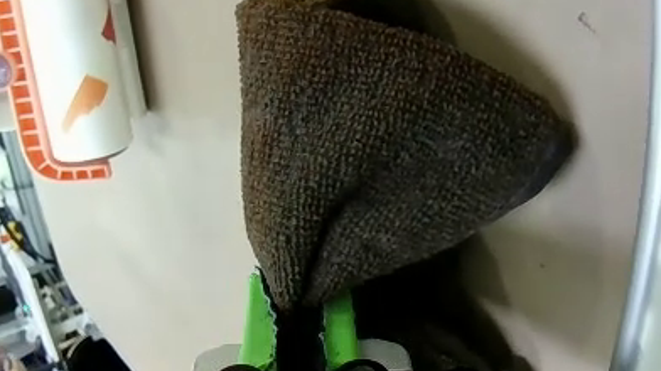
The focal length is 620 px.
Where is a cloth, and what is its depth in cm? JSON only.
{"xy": [390, 145], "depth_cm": 12.6}
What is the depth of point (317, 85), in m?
0.130
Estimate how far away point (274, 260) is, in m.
0.131
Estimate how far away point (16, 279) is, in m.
2.359
